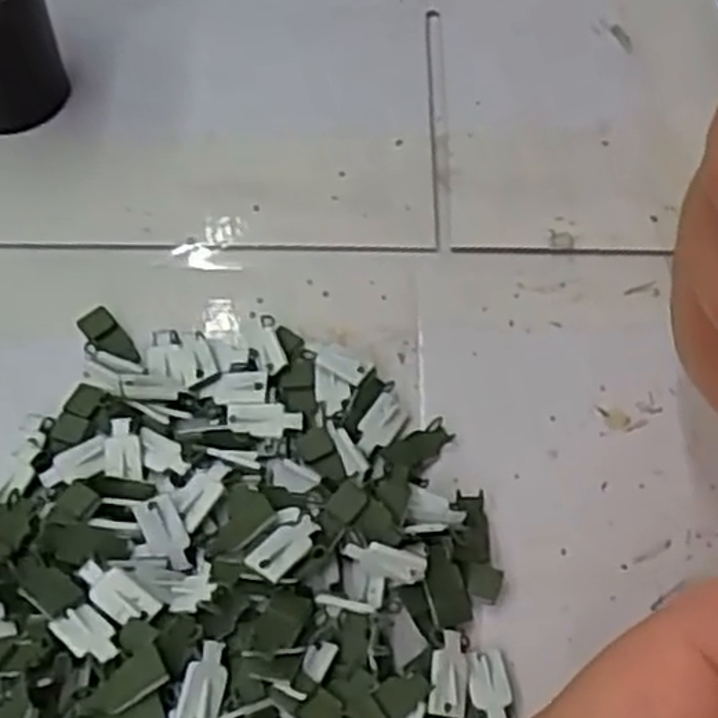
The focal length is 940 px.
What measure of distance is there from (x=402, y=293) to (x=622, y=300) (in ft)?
0.157

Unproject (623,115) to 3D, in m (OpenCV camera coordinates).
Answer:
(0.064, -0.059, 0.232)

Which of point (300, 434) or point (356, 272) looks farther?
point (356, 272)

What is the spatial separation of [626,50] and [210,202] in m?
0.114

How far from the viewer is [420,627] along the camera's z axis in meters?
0.161

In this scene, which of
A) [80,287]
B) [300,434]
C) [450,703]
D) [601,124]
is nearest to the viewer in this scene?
[450,703]

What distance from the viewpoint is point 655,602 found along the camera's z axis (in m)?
0.166

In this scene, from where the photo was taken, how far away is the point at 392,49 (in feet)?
0.816

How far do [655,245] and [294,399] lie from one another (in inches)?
3.49

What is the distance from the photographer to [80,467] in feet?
0.585

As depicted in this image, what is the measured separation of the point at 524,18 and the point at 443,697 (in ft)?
0.596

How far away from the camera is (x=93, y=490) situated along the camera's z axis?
0.564 feet

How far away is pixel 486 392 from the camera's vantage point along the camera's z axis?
7.56 inches

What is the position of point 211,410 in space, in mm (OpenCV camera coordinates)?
(-28, 10, 185)

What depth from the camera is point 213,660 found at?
149 mm

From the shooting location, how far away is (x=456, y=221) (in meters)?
0.214

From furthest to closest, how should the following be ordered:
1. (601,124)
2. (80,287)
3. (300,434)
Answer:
(601,124), (80,287), (300,434)

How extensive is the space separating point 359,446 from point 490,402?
0.097 feet

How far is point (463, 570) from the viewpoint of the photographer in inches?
6.55

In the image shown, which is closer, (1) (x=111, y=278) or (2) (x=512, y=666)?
(2) (x=512, y=666)

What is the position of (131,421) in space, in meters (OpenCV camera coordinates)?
(-0.043, 0.012, 0.182)

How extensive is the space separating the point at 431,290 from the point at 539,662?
0.271 feet

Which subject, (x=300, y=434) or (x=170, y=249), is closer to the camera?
(x=300, y=434)
